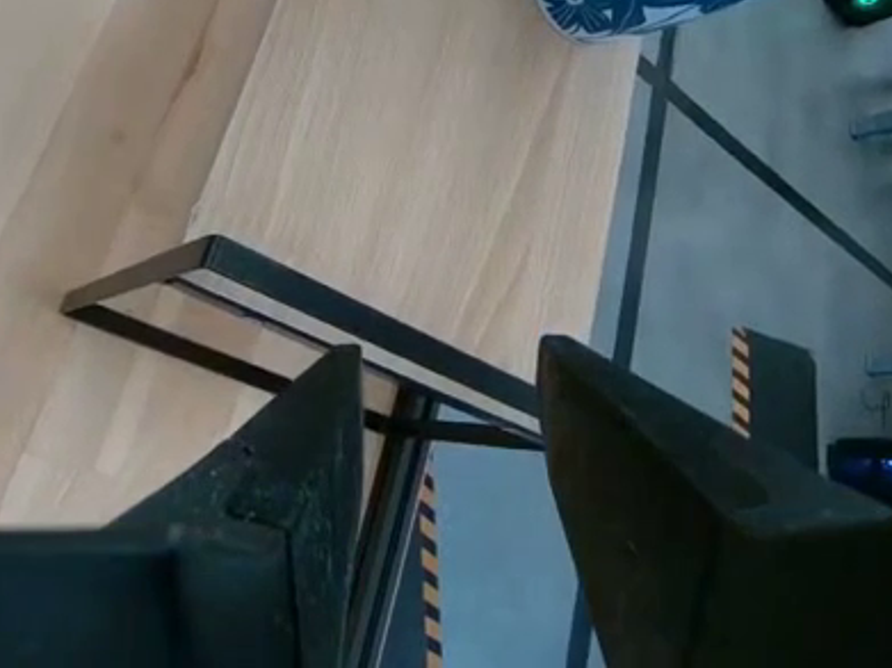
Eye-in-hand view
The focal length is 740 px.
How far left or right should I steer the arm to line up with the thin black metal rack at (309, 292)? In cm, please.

3 to the left

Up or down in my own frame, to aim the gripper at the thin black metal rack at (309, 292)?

down

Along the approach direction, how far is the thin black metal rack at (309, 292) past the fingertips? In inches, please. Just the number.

4

